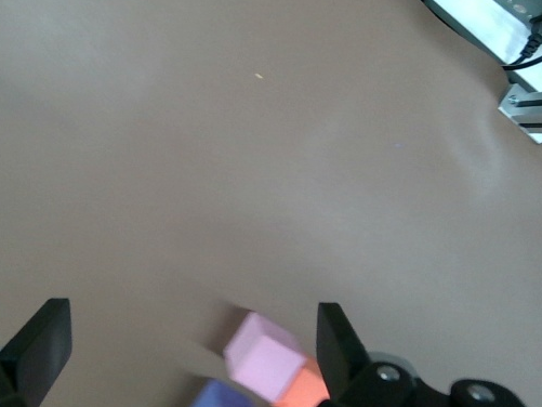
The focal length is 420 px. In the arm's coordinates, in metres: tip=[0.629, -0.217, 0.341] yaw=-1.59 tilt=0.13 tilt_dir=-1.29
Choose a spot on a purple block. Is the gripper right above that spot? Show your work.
Purple block: pixel (264, 356)
Going straight down, the gripper lands at: (177, 204)
Gap right in the picture ≈ 0.092 m
Gap up in the picture ≈ -0.166 m
Picture right, in the arm's axes = (cos(yaw), sin(yaw)) = (cos(-1.59), sin(-1.59)) = (-0.019, -1.000)
Picture up, in the arm's axes = (-sin(yaw), cos(yaw)) = (1.000, -0.019)
Move = gap right × picture right + gap up × picture up = 0.092 × (-0.019, -1.000) + (-0.166) × (1.000, -0.019) = (-0.168, -0.089) m
Goal = tip + move = (0.629, -0.217) + (-0.168, -0.089) = (0.461, -0.306) m
Distance to move = √((-0.168)² + (-0.089)²) = 0.190 m
Lined up (within 0.02 m)? 0.190 ≥ 0.02, so no
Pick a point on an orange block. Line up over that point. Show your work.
Orange block: pixel (307, 391)
Going straight down, the gripper lands at: (177, 204)
Gap right in the picture ≈ 0.142 m
Gap up in the picture ≈ -0.211 m
Picture right, in the arm's axes = (cos(yaw), sin(yaw)) = (cos(-1.59), sin(-1.59)) = (-0.019, -1.000)
Picture up, in the arm's axes = (-sin(yaw), cos(yaw)) = (1.000, -0.019)
Move = gap right × picture right + gap up × picture up = 0.142 × (-0.019, -1.000) + (-0.211) × (1.000, -0.019) = (-0.214, -0.138) m
Goal = tip + move = (0.629, -0.217) + (-0.214, -0.138) = (0.415, -0.355) m
Distance to move = √((-0.214)² + (-0.138)²) = 0.255 m
Lined up before moving (within 0.02 m)? 0.255 ≥ 0.02, so no
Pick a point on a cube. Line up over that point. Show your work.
Cube: pixel (219, 402)
Going straight down, the gripper lands at: (177, 204)
Gap right in the picture ≈ 0.042 m
Gap up in the picture ≈ -0.226 m
Picture right, in the arm's axes = (cos(yaw), sin(yaw)) = (cos(-1.59), sin(-1.59)) = (-0.019, -1.000)
Picture up, in the arm's axes = (-sin(yaw), cos(yaw)) = (1.000, -0.019)
Move = gap right × picture right + gap up × picture up = 0.042 × (-0.019, -1.000) + (-0.226) × (1.000, -0.019) = (-0.227, -0.038) m
Goal = tip + move = (0.629, -0.217) + (-0.227, -0.038) = (0.402, -0.255) m
Distance to move = √((-0.227)² + (-0.038)²) = 0.230 m
Lined up before moving (within 0.02 m)? 0.230 ≥ 0.02, so no
